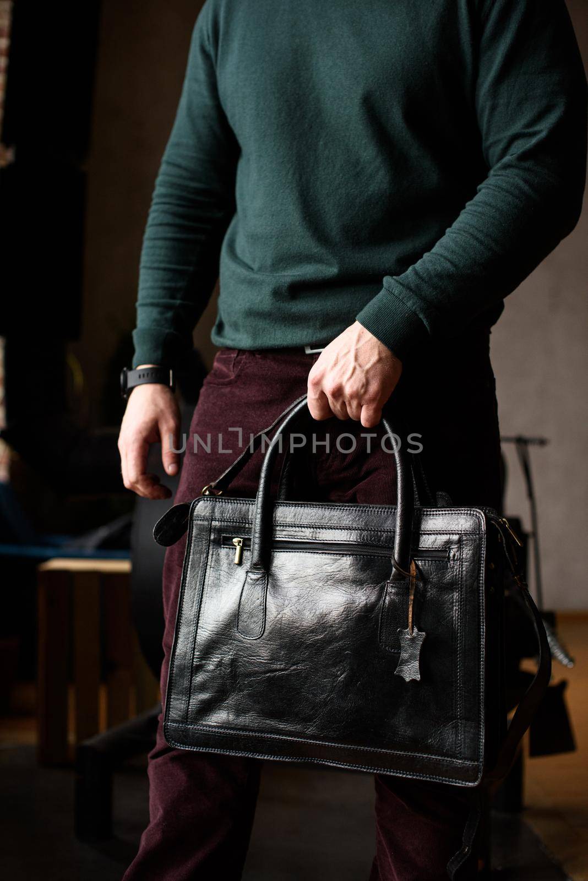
length the star-shaped leather charm please
Measure in m. Tell me briefly.
About 0.06 m.

For my lab report, what is the width of the black leather bag? Measure in m. Tell me briefly.
That'd be about 0.41 m.

What depth would a depth sensor at the camera report for the bag zipper at [328, 548]? Measure in m. Tell me briefly.
It's roughly 1.53 m from the lens.

How big is the bag zipper at [328, 548] along its longest side? Measure in m. Tell me briefly.
I'd put the bag zipper at [328, 548] at 0.27 m.

